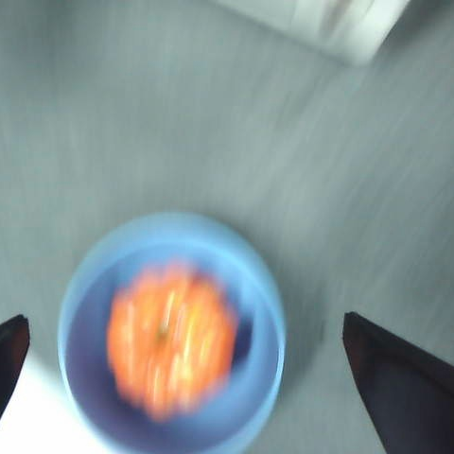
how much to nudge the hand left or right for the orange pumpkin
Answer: Left by 0.8cm
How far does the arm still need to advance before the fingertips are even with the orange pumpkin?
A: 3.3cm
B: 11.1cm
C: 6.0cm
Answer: B
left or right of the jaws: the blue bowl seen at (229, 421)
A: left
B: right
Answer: B
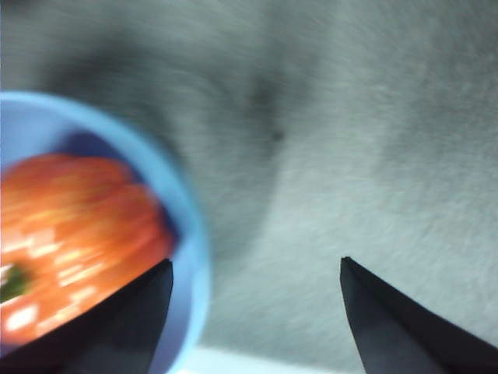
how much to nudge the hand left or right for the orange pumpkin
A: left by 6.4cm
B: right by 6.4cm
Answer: A
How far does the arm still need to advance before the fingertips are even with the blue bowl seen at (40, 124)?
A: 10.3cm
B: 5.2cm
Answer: B
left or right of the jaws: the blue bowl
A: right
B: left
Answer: B
